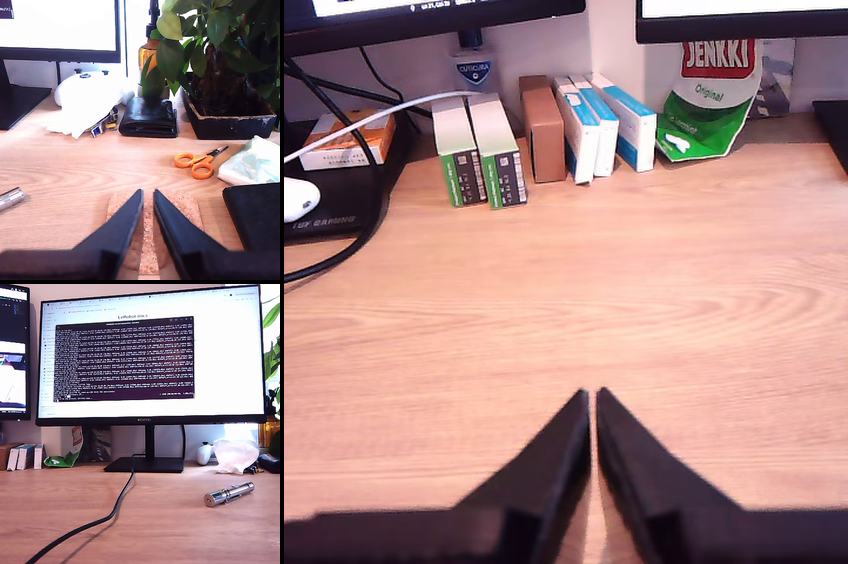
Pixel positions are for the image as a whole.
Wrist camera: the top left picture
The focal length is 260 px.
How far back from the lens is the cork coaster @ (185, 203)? around 292 millimeters
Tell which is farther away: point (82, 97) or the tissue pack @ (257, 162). point (82, 97)
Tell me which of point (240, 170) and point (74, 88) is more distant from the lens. point (74, 88)
